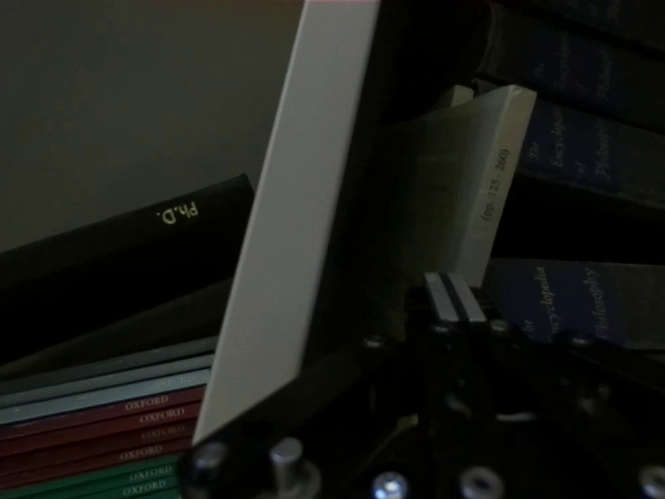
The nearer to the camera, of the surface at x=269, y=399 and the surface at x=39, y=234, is the surface at x=269, y=399.
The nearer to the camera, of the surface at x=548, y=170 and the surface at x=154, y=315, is the surface at x=548, y=170.
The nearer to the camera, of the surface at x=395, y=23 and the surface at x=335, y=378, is the surface at x=335, y=378.
